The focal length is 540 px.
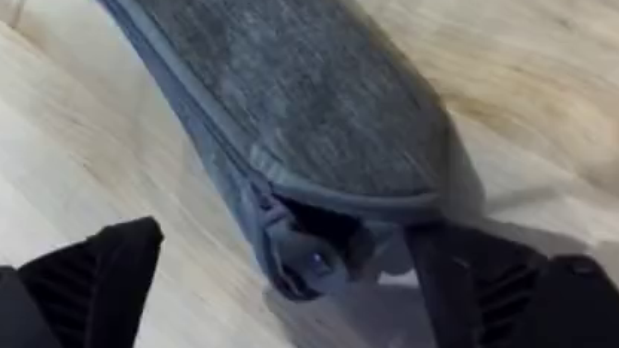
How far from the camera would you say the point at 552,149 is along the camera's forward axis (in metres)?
0.215

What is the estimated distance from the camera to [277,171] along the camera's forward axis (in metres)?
0.182

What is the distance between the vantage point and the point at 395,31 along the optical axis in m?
0.244

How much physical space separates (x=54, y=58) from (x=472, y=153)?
0.269m

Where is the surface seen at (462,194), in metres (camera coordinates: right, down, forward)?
(0.063, 0.008, 0.229)

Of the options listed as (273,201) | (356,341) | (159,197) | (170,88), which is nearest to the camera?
(273,201)

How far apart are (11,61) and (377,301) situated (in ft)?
0.976

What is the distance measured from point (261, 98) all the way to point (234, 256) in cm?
11.6

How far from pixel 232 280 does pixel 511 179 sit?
144mm

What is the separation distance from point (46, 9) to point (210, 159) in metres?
0.220

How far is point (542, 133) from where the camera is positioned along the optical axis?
0.711ft

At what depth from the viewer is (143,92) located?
311 millimetres

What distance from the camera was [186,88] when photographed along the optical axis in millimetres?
190

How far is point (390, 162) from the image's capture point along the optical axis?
186 mm

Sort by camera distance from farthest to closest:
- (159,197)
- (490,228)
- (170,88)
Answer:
(159,197)
(490,228)
(170,88)

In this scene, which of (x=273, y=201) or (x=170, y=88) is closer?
(x=273, y=201)

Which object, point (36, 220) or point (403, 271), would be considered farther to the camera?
point (36, 220)

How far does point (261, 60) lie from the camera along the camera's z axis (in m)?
0.195

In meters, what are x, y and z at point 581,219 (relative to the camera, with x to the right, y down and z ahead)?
(0.102, 0.017, 0.210)

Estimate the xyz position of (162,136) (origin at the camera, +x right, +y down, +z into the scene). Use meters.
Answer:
(-0.083, -0.021, 0.304)

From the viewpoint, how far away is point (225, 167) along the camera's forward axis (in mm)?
194

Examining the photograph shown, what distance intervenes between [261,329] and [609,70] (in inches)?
7.46

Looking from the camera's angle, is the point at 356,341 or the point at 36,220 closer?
the point at 356,341
